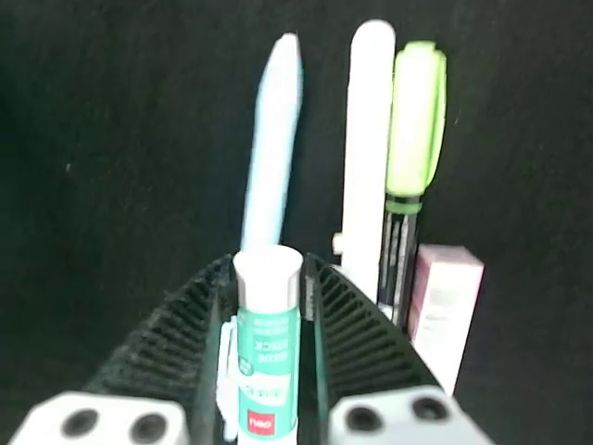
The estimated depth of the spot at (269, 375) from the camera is 5.3 inches.
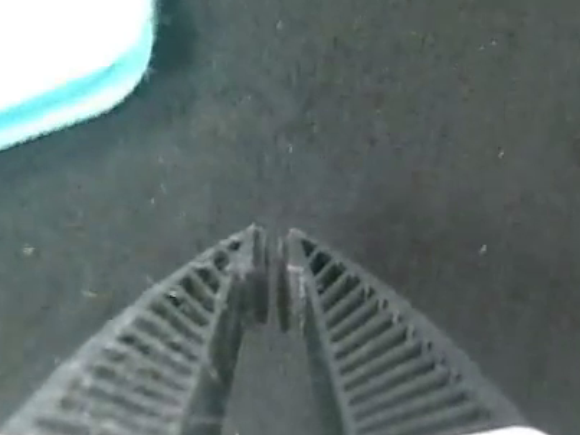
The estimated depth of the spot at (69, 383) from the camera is 3.7 inches.
